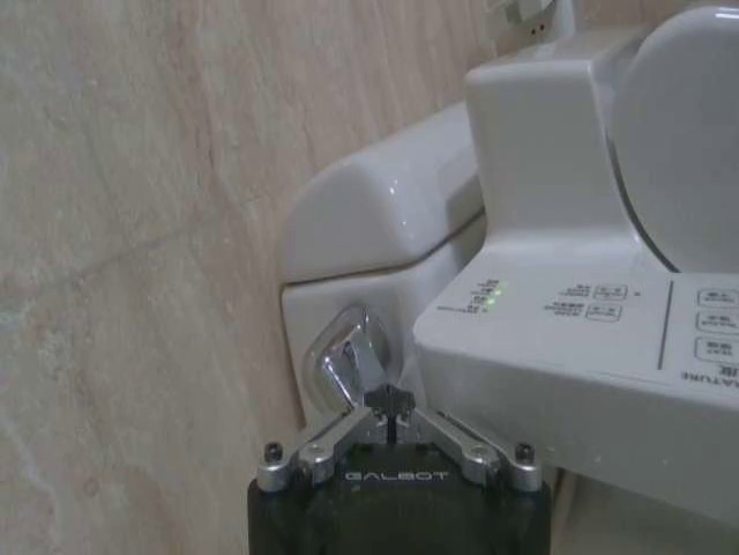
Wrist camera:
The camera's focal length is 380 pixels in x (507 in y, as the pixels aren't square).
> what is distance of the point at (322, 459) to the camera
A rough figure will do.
12 centimetres.
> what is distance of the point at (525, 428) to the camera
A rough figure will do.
15 centimetres.
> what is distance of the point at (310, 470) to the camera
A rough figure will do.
12 centimetres.
